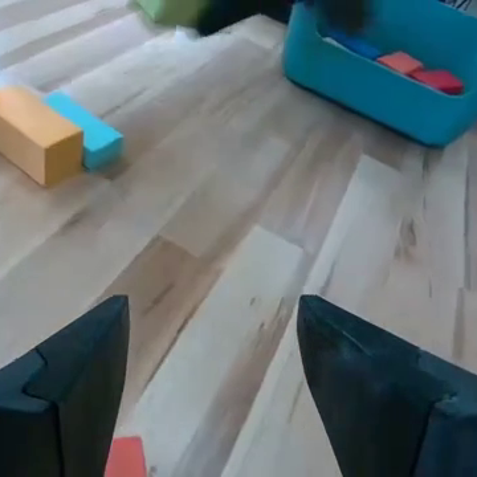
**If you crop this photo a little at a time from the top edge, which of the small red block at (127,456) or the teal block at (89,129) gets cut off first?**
the teal block

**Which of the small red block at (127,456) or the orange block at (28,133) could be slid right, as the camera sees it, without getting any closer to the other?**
the small red block

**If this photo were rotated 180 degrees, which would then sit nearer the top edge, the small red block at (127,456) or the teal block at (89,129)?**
the small red block

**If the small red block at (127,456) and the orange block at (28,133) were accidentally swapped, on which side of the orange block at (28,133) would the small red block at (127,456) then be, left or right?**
left

